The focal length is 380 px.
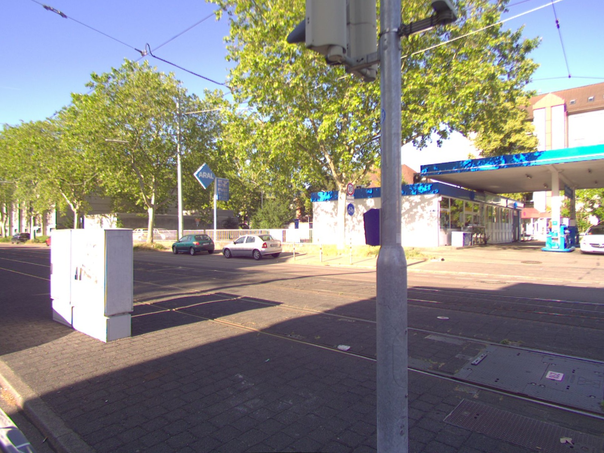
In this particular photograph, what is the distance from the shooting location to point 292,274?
12.1m

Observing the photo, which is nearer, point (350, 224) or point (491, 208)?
point (350, 224)

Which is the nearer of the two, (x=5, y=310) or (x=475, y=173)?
(x=5, y=310)

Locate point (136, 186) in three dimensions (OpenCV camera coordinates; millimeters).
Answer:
(-14516, -3400, 32642)

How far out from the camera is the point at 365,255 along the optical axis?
19.9m

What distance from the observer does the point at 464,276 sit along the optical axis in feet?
42.4

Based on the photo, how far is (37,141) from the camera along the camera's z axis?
36966mm

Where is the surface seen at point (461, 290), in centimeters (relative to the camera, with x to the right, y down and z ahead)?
(357, 140, 860)

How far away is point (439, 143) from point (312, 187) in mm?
46241

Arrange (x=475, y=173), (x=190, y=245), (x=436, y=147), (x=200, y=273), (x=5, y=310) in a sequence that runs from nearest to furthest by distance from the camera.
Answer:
1. (x=5, y=310)
2. (x=200, y=273)
3. (x=436, y=147)
4. (x=475, y=173)
5. (x=190, y=245)

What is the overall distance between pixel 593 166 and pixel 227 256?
2093 centimetres

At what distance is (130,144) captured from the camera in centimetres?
2996

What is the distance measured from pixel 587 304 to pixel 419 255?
1170cm

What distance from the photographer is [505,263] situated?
1638cm

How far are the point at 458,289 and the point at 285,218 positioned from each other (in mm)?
25250

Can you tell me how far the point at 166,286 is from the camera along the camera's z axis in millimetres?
9467

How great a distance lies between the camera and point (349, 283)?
984cm

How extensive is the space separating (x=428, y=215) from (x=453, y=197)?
3.17 m

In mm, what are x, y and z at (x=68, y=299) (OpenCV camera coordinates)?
(-4800, 1455, 7588)

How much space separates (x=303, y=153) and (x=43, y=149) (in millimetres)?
31830

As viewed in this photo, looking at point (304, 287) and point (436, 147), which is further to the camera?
point (436, 147)

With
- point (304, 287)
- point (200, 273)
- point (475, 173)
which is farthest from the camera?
point (475, 173)

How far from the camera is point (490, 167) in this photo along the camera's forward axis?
824 inches
